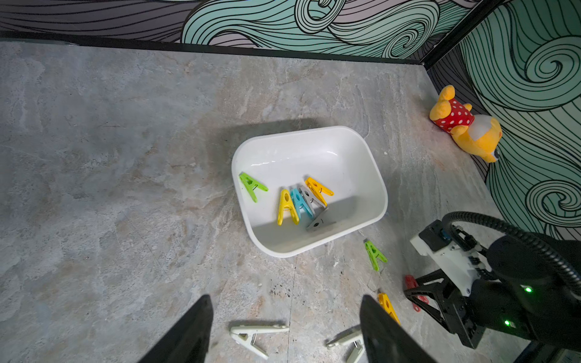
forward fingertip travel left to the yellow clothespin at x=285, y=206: 22.3 cm
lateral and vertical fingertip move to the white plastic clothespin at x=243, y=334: Left 5.7 cm, down 19.8 cm
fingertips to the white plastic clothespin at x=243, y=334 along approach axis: 9.4 cm
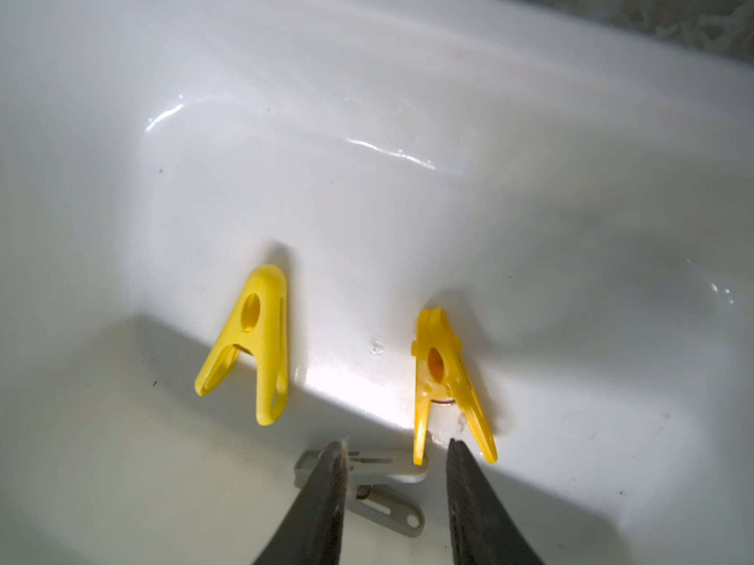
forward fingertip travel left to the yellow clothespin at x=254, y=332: 3.4 cm
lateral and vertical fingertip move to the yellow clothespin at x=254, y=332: Left 5.1 cm, up 1.9 cm
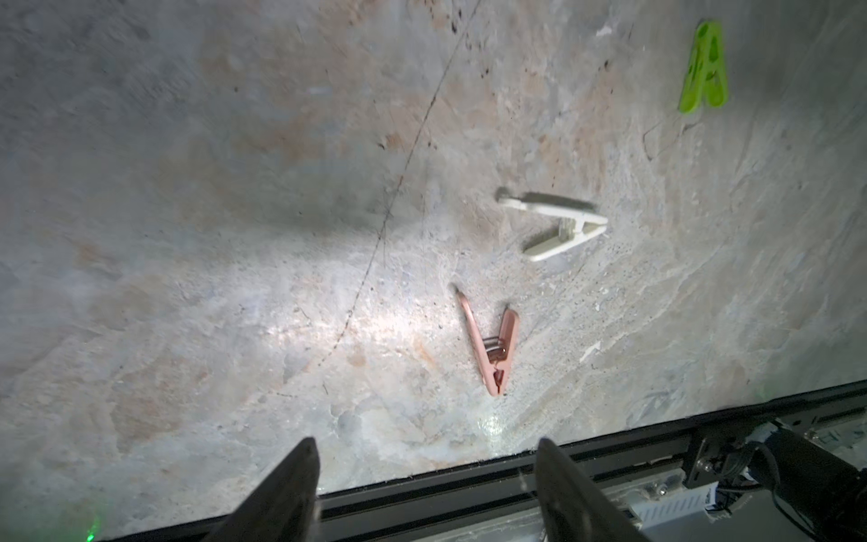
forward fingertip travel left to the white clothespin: 13.5 cm
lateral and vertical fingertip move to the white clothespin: Right 10.5 cm, up 2.5 cm
